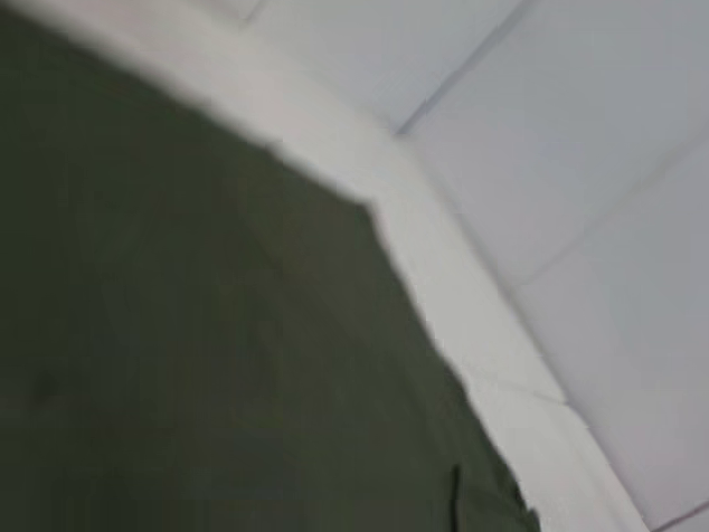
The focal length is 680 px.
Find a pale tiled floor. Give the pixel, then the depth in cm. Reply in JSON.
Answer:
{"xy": [601, 133], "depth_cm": 97.6}

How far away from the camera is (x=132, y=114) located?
0.516 metres

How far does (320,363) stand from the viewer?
1.568 feet

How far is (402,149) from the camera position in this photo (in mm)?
1130

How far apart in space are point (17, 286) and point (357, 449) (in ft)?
0.756

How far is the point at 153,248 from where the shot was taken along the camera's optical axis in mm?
419

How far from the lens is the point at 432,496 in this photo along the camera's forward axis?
477 millimetres

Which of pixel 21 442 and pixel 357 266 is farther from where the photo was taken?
pixel 357 266

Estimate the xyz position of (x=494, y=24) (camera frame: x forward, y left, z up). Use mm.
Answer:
(1102, -224, 387)

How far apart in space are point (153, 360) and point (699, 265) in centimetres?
72.9

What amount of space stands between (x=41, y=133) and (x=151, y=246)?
0.308 feet

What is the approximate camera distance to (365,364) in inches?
20.80

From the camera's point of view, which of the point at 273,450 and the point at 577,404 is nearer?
the point at 273,450

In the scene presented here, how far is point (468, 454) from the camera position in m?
0.562

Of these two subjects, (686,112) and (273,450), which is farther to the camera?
(686,112)

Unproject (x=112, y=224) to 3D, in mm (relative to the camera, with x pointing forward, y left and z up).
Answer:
(406, 144, 25)

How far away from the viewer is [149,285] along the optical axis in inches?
15.43

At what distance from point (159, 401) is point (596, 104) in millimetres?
844
